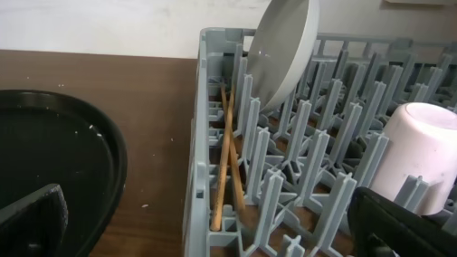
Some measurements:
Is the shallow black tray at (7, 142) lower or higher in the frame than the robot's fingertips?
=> In the frame, the shallow black tray at (7, 142) appears higher than the robot's fingertips.
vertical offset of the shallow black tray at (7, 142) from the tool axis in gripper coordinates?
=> The up/down move of the end effector in its own frame that lines it up with the shallow black tray at (7, 142) is 13.5 cm down.
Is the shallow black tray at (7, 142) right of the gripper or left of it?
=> To line up with the shallow black tray at (7, 142), the gripper must shift left.
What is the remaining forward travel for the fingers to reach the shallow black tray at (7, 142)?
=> Moving straight along its axis, the tool tip reaches the level of the shallow black tray at (7, 142) after 23.0 cm.
